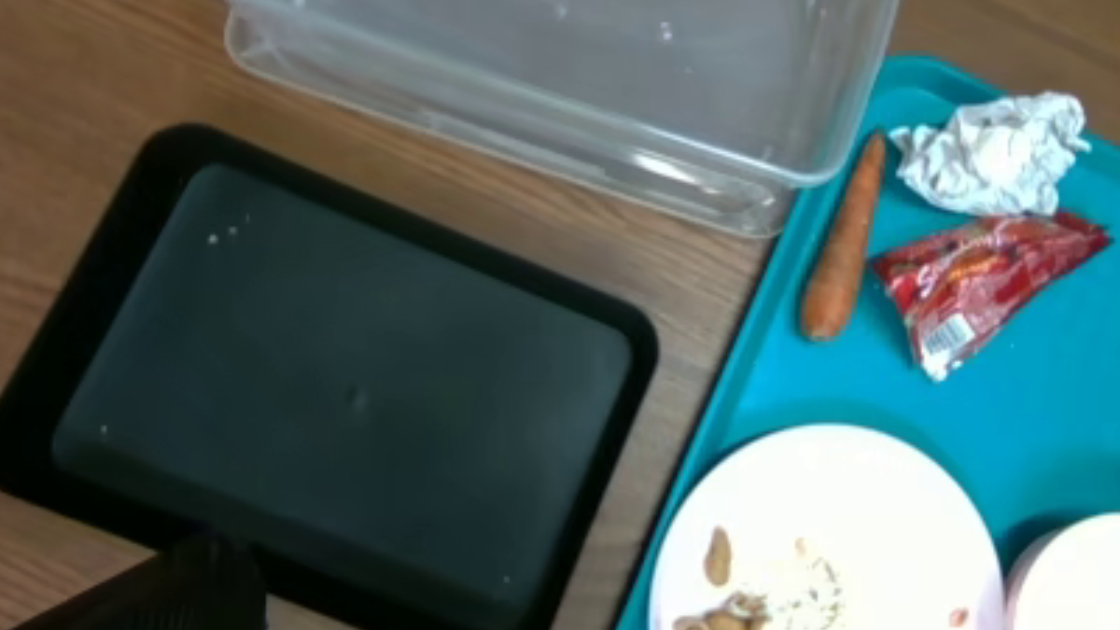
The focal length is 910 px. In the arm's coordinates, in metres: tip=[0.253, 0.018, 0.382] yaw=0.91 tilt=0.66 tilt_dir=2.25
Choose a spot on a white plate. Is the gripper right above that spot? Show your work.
White plate: pixel (835, 485)
Going straight down, the gripper lands at: (560, 462)
Error right in the image: about 0.145 m
Error up in the image: about -0.011 m
Image right, in the arm's axes = (cos(yaw), sin(yaw)) = (cos(0.91), sin(0.91)) = (0.614, 0.790)
Image up, in the arm's axes = (-sin(yaw), cos(yaw)) = (-0.790, 0.614)
Move = error right * image right + error up * image up = 0.145 * (0.614, 0.790) + (-0.011) * (-0.790, 0.614) = (0.098, 0.108) m
Target = tip + move = (0.253, 0.018) + (0.098, 0.108) = (0.351, 0.126) m
Length of the move = sqrt(0.098^2 + 0.108^2) = 0.146 m
Lined up (within 0.02 m)? 0.146 >= 0.02, so no
